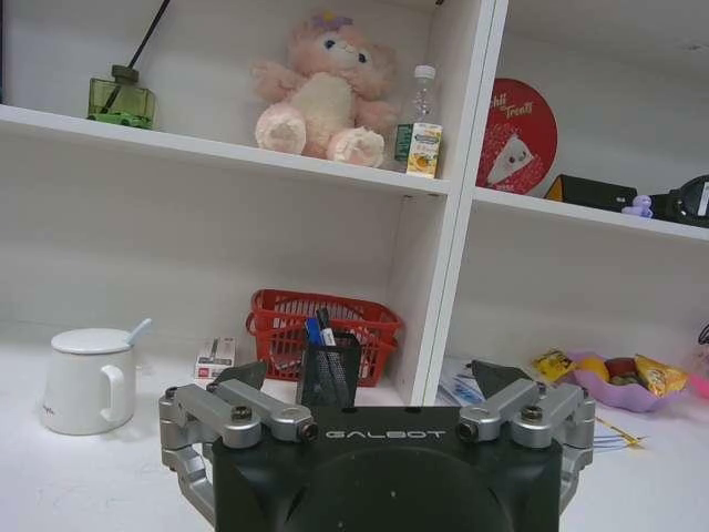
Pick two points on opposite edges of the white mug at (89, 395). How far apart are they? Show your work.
True span: about 12.0 cm
Edges: (83, 434), (101, 328)
Span in pixels = sqrt((101 - 83)^2 + (434 - 328)^2) = 108 px
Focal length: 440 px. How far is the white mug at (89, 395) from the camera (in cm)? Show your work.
Distance = focal length * true span / span in pixels = 440 * 12.0 / 108 = 48.9 cm
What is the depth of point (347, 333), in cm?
62.8
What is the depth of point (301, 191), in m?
0.82
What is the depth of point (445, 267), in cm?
63.1
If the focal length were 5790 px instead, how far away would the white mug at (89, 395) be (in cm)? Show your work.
Distance = focal length * true span / span in pixels = 5790 * 12.0 / 108 = 643.3 cm
